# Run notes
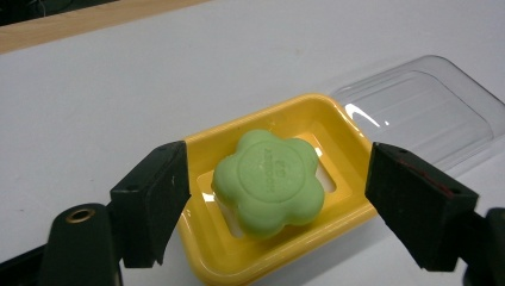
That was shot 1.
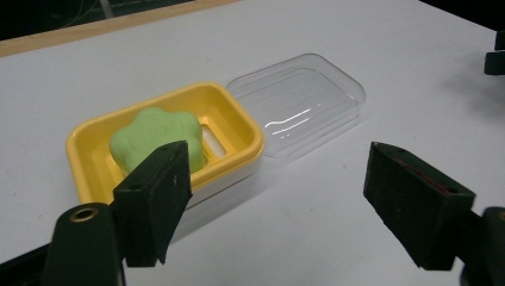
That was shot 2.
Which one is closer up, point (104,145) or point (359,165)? That would be point (104,145).
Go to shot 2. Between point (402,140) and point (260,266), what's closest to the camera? It looks like point (260,266) is nearer.
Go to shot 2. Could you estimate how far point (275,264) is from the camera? 254 mm or so.
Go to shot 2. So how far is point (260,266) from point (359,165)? Just about 184 mm.
